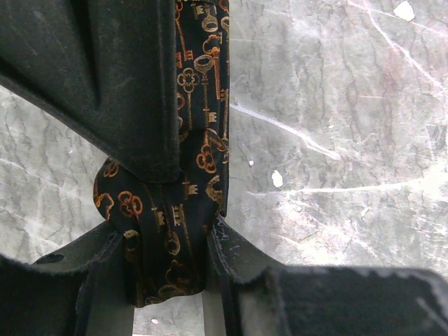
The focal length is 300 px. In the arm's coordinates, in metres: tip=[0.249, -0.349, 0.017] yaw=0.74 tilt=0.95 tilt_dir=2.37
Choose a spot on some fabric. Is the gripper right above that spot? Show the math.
Fabric: at (198, 140)
Spot straight below the gripper: (172, 205)
Offset right in the image ~ 0.013 m
Offset up in the image ~ 0.027 m
Image right, in the arm's axes = (cos(yaw), sin(yaw)) = (cos(0.74), sin(0.74)) = (0.738, 0.674)
Image up, in the arm's axes = (-sin(yaw), cos(yaw)) = (-0.674, 0.738)
Move = offset right * image right + offset up * image up = 0.013 * (0.738, 0.674) + 0.027 * (-0.674, 0.738) = (-0.009, 0.029) m
Goal = tip + move = (0.249, -0.349) + (-0.009, 0.029) = (0.240, -0.320) m
Length of the move = sqrt((-0.009)**2 + 0.029**2) = 0.030 m
Lined up (within 0.02 m)? 0.030 >= 0.02, so no
